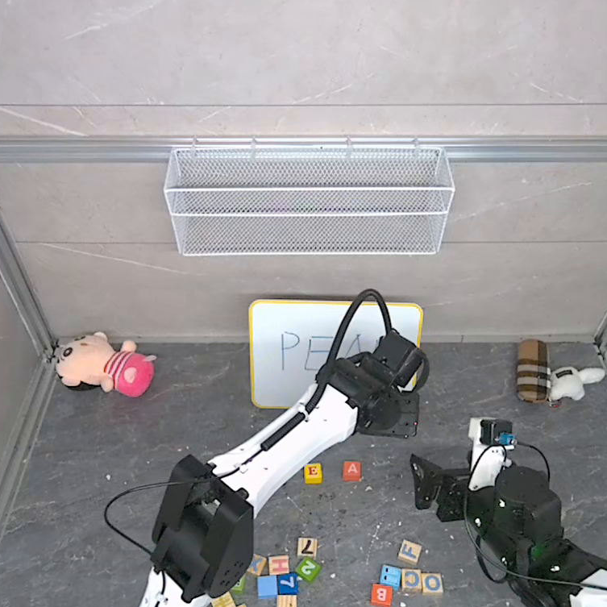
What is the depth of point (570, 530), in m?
0.97
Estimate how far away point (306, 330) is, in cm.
102.8
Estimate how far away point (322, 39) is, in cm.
82.0
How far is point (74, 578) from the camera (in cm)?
91.2
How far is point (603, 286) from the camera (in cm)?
116.6
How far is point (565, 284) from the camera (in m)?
1.17
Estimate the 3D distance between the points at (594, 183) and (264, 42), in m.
0.59
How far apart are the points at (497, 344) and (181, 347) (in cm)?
66.4
